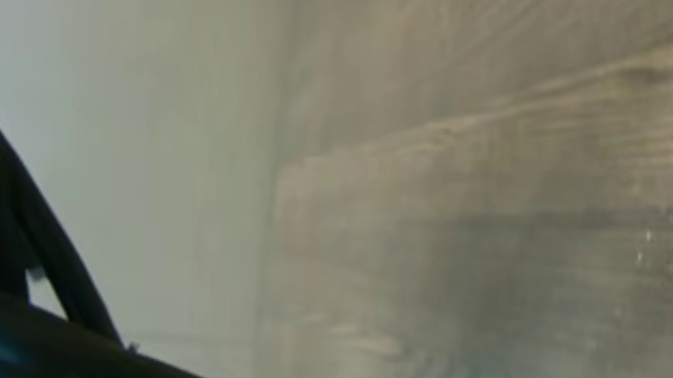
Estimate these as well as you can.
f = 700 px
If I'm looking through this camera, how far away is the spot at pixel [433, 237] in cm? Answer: 49.1 cm
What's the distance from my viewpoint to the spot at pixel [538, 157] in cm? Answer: 37.6 cm
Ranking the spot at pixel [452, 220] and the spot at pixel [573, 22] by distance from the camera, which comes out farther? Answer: The spot at pixel [452, 220]
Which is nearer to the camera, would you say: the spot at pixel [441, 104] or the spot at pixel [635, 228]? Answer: The spot at pixel [635, 228]
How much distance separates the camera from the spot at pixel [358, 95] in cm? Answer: 68.7 cm
